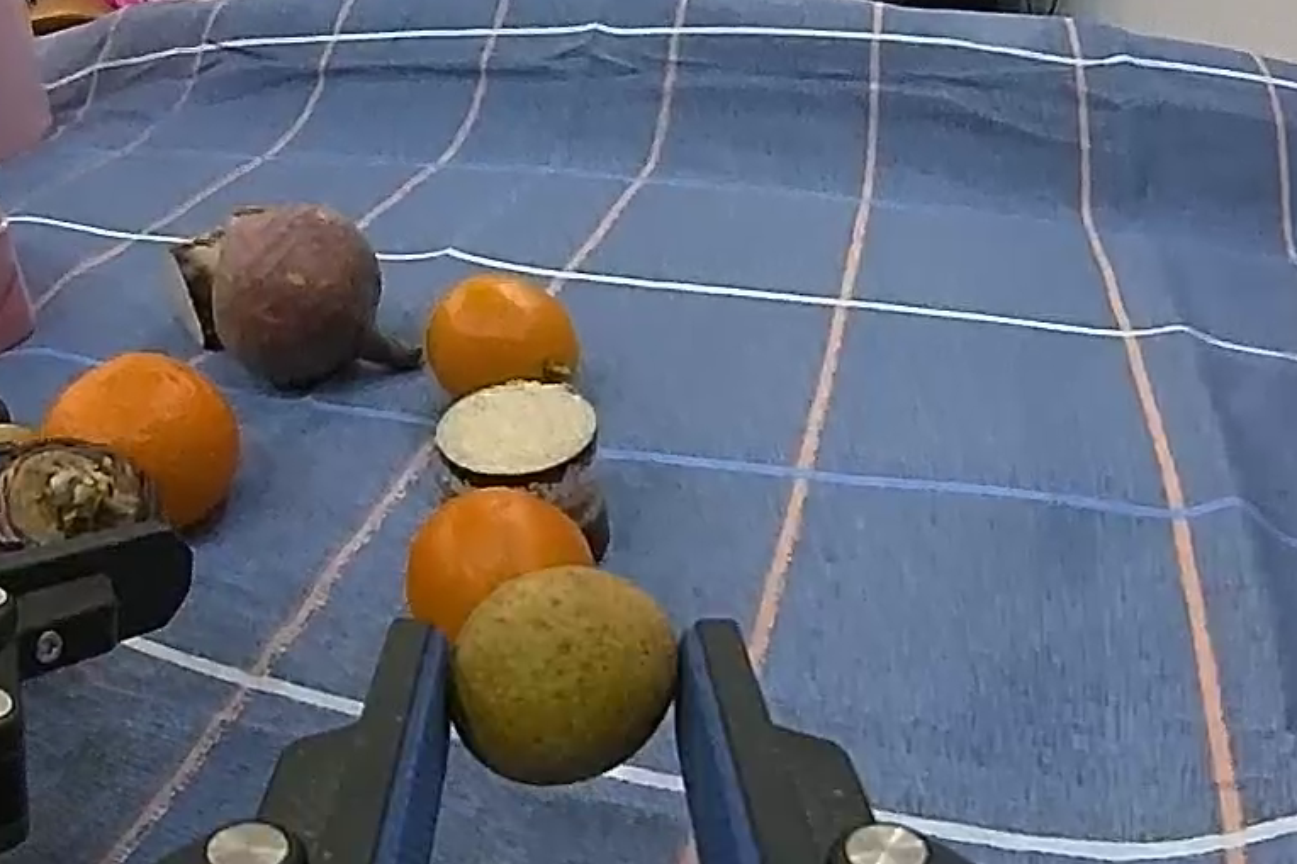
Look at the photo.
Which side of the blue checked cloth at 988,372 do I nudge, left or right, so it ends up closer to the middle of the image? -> right
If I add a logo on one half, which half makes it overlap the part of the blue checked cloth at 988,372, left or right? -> right
